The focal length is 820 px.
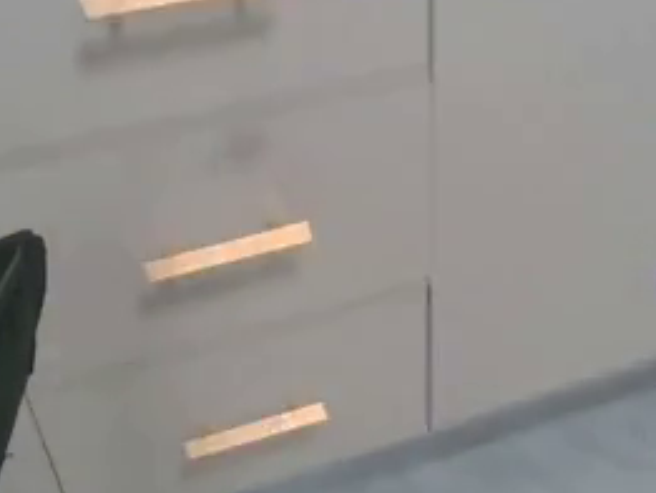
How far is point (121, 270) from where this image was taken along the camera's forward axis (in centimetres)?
76.5

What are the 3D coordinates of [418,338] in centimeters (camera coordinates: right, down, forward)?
(10.6, 10.9, 97.7)

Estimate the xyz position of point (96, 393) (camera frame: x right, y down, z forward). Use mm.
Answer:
(-239, 152, 834)

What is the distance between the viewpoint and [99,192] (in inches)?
28.05

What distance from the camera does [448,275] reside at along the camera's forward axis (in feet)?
3.076

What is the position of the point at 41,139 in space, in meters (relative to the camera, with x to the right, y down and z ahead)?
(-0.235, -0.088, 0.666)

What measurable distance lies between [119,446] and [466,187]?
469 mm

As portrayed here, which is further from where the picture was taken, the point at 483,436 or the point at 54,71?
the point at 483,436

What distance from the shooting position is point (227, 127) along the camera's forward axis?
2.390 feet

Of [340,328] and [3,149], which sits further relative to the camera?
[340,328]

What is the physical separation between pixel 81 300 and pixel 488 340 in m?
0.510

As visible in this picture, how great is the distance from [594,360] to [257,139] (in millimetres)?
629

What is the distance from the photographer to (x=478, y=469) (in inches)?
40.05

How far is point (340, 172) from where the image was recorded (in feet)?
2.630

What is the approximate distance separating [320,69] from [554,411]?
1.991 ft

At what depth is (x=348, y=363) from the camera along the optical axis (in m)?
0.952

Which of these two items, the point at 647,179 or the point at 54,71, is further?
the point at 647,179

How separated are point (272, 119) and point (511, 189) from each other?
30.0 centimetres

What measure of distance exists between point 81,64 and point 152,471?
0.491m

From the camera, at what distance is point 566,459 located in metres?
1.025

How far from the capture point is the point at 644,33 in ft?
2.793
